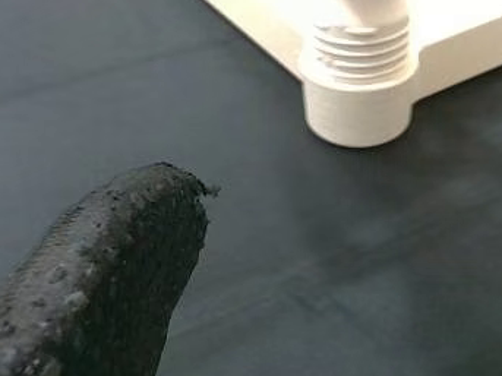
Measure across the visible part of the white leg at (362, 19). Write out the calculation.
Actual size ≈ 4.4 cm
Opposite edges: (311, 19), (407, 19)
Apparent size = 407 - 311 = 96 px
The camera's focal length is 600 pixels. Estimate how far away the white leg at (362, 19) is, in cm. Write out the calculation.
Distance = focal length × actual size / apparent size = 600 × 4.4 / 96 = 27.5 cm
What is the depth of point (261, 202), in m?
0.266
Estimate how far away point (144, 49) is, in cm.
37.3
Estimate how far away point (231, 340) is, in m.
0.215
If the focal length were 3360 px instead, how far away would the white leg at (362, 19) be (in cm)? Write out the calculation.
Distance = focal length × actual size / apparent size = 3360 × 4.4 / 96 = 154.0 cm
